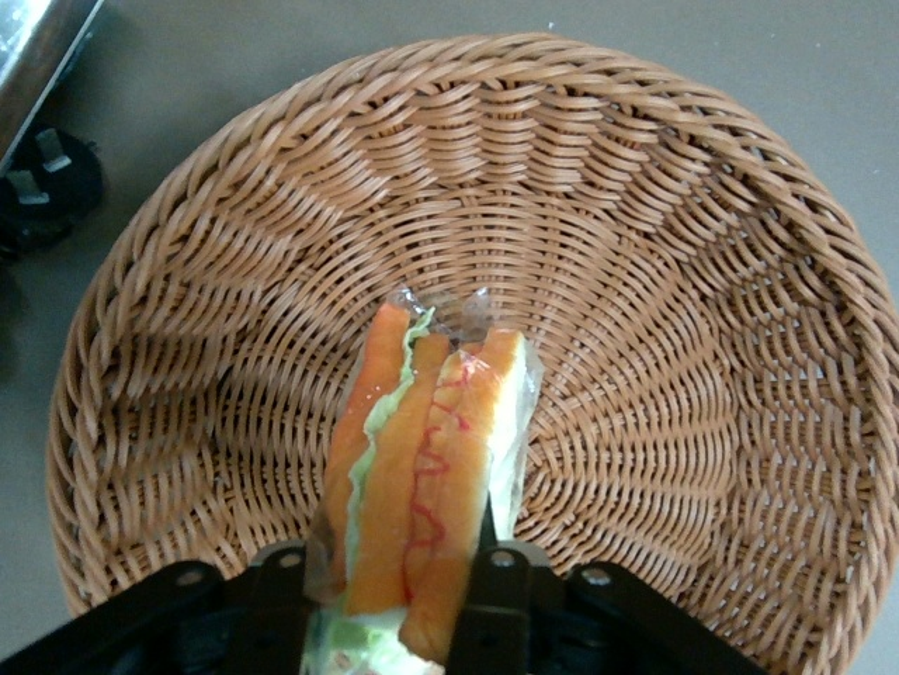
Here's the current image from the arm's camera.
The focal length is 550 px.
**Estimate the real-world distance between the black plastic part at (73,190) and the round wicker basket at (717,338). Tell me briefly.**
Approximately 0.25 m.

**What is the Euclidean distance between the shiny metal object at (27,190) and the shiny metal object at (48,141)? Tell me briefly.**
Straight line: 0.02 m.

